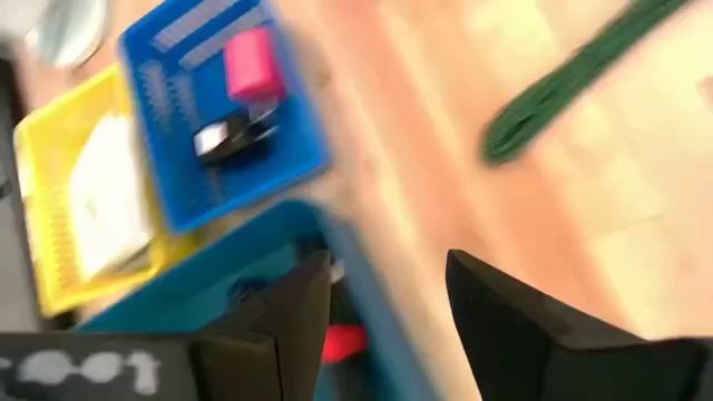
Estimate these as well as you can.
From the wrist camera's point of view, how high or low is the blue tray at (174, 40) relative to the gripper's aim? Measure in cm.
7.9 up
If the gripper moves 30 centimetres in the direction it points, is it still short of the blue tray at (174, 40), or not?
no
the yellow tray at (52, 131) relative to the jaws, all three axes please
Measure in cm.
25.5 left, then 1.2 up, then 19.1 forward
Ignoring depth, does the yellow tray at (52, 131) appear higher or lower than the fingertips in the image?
higher
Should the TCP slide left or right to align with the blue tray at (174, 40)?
left
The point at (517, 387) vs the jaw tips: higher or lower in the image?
lower
